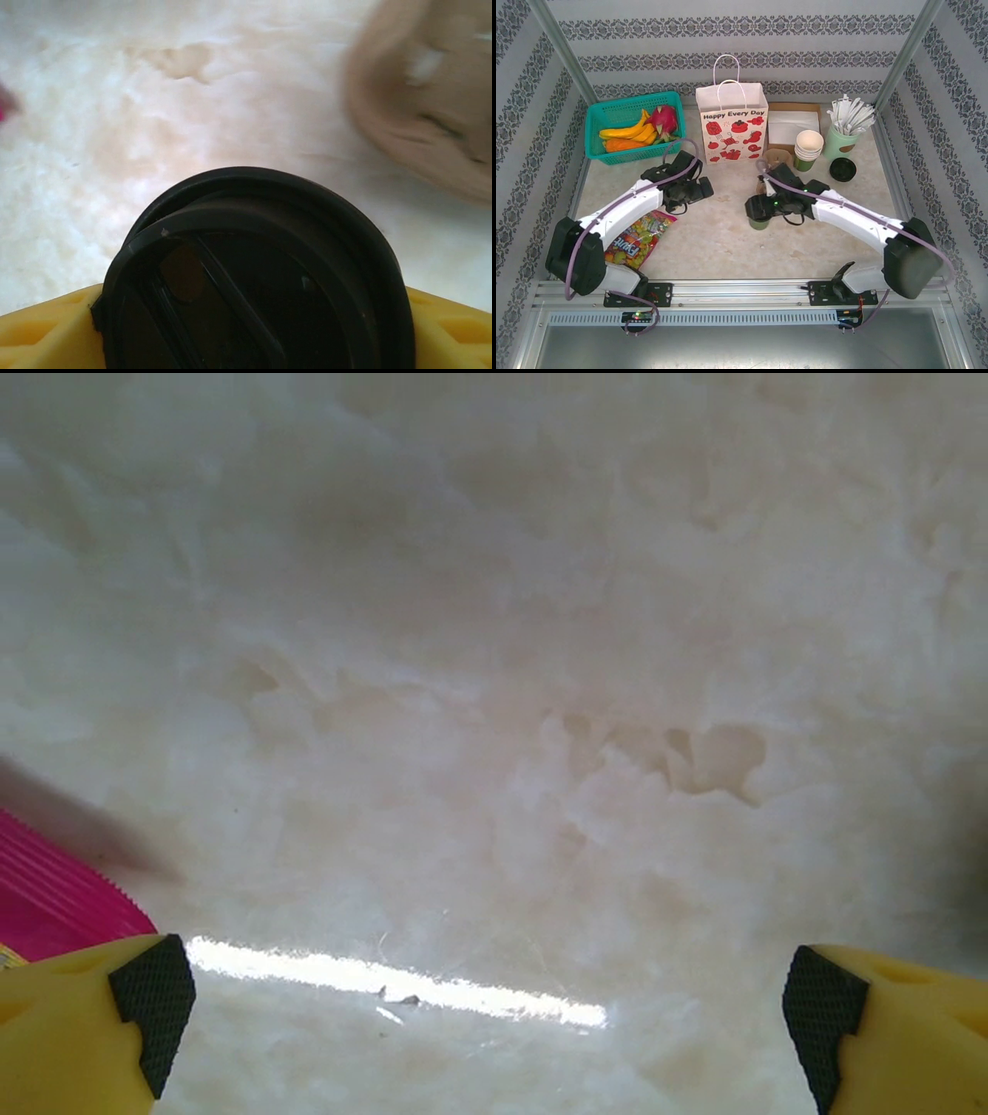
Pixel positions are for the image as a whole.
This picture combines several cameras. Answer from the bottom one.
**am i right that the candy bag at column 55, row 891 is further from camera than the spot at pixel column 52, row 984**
Yes.

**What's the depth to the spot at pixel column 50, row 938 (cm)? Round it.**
Estimated at 14 cm.

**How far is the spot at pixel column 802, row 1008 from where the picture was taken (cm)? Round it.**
9 cm or so.

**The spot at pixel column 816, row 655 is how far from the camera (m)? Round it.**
Roughly 0.21 m.

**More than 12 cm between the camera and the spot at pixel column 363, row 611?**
Yes.

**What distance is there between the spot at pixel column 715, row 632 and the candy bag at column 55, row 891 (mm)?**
Around 200 mm, point to point.

